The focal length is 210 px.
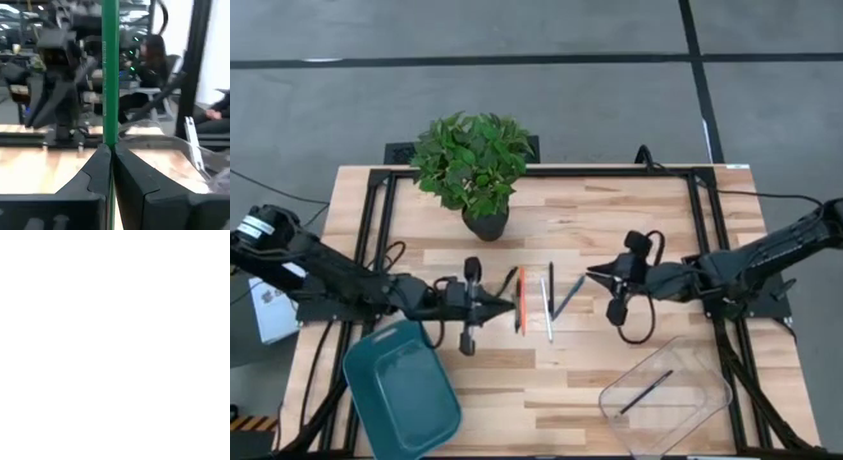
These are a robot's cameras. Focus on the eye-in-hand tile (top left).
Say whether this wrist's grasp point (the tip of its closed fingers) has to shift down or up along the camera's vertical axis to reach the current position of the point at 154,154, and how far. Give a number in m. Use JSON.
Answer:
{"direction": "down", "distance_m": 0.098}

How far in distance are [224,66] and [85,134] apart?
11.380 feet

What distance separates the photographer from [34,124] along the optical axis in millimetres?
250

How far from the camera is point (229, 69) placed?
346.3 cm

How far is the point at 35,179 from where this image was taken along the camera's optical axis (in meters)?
0.470

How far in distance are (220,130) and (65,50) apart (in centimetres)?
145.9

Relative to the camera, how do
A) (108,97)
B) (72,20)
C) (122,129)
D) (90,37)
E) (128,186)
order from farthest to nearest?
1. (122,129)
2. (90,37)
3. (72,20)
4. (108,97)
5. (128,186)

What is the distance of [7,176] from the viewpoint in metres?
0.471

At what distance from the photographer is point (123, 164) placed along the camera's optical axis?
81mm

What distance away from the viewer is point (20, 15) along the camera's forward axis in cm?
394.2

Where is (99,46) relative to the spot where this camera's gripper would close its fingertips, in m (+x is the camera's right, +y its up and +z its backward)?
(-0.025, 0.139, -0.250)

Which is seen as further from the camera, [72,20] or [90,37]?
[90,37]

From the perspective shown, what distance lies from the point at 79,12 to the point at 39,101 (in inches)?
5.77

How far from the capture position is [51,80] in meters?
0.303

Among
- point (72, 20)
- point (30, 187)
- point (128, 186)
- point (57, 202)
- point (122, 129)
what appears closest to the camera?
point (57, 202)

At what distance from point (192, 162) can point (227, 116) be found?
1319 millimetres

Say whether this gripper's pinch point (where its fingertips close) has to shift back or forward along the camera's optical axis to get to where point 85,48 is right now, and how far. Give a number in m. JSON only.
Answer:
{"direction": "forward", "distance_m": 0.235}

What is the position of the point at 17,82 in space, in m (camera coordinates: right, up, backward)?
(-0.158, 0.053, -0.316)

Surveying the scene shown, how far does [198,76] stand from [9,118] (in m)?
2.971

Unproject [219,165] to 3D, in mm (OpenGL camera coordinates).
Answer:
(269, -132, -569)

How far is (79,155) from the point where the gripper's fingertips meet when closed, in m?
0.509

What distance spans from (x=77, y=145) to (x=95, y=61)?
0.321 meters

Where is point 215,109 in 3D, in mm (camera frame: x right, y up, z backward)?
(868, 52, -1913)

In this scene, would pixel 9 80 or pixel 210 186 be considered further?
pixel 210 186

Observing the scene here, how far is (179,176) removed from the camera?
0.536 meters

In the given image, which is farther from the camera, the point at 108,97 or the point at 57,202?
the point at 108,97

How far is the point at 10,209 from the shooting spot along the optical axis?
34 millimetres
